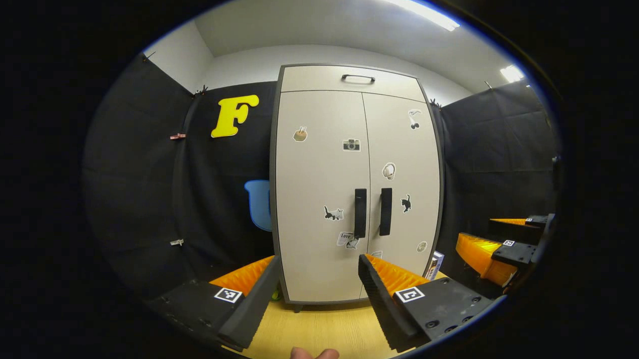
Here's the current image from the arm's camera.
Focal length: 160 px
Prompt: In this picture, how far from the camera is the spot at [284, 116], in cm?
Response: 43.2 centimeters

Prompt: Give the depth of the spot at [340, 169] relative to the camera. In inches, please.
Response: 16.8 inches

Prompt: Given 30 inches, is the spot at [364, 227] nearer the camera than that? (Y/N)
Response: Y

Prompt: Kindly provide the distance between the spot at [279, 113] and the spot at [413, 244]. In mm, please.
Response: 626 millimeters

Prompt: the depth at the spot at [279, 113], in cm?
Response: 43.2 centimeters

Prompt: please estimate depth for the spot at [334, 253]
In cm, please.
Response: 42.3 centimeters

